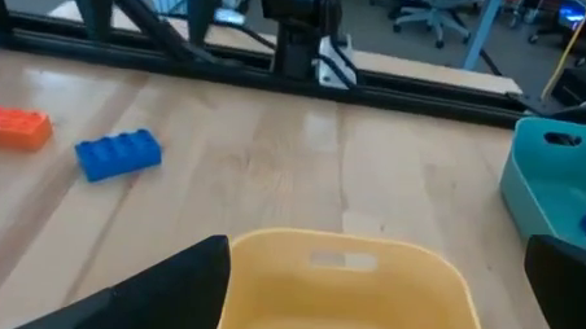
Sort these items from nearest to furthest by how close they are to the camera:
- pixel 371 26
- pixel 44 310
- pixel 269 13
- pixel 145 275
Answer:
1. pixel 145 275
2. pixel 44 310
3. pixel 269 13
4. pixel 371 26

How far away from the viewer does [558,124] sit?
0.41 metres

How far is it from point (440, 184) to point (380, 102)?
155mm

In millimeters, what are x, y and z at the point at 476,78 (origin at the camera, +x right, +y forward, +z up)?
(301, 660, 141)

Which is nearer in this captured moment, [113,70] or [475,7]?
[113,70]

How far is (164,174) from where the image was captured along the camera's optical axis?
387 mm

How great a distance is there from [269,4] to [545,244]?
44.9 cm

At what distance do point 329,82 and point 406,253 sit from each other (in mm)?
327

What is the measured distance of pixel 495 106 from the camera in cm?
56.3

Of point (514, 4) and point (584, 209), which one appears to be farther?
point (514, 4)

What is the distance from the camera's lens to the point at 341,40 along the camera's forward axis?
594 millimetres

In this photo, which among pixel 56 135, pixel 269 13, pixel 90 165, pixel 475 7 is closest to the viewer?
pixel 90 165

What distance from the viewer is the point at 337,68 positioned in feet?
1.77

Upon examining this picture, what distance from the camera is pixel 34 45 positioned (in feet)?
1.73

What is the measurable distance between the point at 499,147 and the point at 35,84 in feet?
1.77

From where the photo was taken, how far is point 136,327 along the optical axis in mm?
68

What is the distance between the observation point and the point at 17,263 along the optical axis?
11.73 inches

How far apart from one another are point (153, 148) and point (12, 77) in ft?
0.72

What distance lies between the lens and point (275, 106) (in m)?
0.51

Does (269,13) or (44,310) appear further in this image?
(269,13)

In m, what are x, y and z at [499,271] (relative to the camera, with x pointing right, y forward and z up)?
(0.178, 0.339, -0.092)

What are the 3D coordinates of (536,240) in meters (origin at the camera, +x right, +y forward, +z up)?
(0.060, 0.096, -0.019)

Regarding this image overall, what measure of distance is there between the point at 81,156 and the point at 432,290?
0.30 meters
